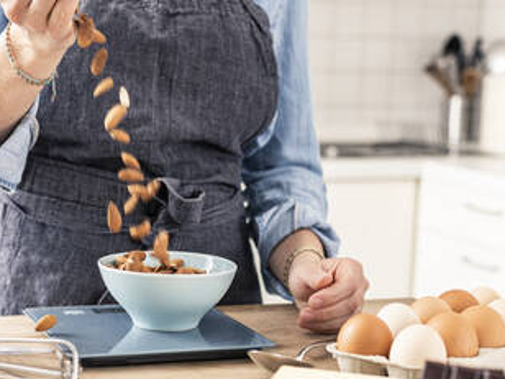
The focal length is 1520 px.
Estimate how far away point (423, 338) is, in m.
1.200
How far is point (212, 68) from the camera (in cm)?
165.4
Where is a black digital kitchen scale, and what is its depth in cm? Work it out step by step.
Position in the image: (145, 345)
Endpoints: (23, 312), (272, 345)
Span in the image = sqrt((272 - 23)**2 + (345 - 312)**2) = 251 px
Physical span ~ 22.3 cm
Depth = focal length * physical span / span in the image = 1520 * 22.3 / 251 = 135.0 cm
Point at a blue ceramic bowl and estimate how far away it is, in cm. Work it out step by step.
Position in the image: (169, 291)
Endpoints: (112, 294), (230, 286)
Span in the image = sqrt((230 - 112)**2 + (294 - 286)**2) = 118 px
Physical span ~ 10.7 cm
Depth = focal length * physical span / span in the image = 1520 * 10.7 / 118 = 137.8 cm
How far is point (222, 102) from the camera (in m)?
1.660
